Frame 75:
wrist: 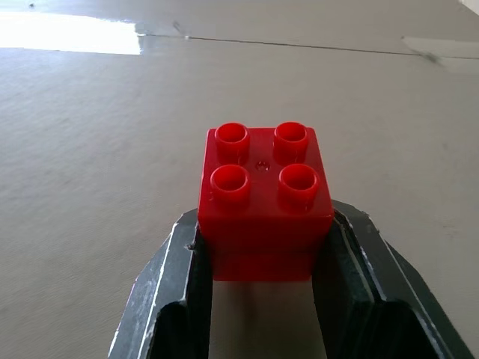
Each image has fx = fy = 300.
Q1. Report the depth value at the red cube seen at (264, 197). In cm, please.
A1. 7.0

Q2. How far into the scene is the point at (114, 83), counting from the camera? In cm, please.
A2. 16.9

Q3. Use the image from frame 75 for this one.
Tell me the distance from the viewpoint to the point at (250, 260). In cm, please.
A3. 7.9

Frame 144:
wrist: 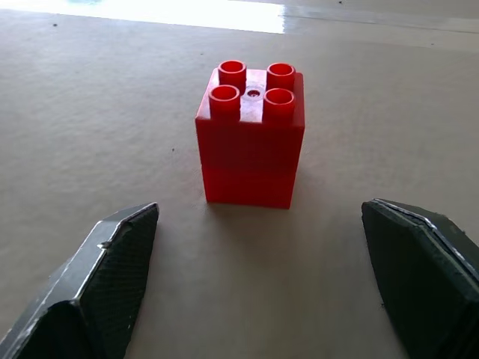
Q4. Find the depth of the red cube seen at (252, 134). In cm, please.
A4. 8.8

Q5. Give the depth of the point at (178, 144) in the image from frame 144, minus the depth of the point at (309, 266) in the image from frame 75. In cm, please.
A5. 5.0

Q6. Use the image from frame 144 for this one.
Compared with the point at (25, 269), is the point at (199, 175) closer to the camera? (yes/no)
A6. No.

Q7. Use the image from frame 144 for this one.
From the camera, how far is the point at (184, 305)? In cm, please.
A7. 8.6

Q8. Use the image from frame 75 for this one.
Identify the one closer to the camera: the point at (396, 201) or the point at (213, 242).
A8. point at (213, 242)

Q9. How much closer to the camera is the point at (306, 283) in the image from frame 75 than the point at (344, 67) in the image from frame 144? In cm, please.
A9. 7.9

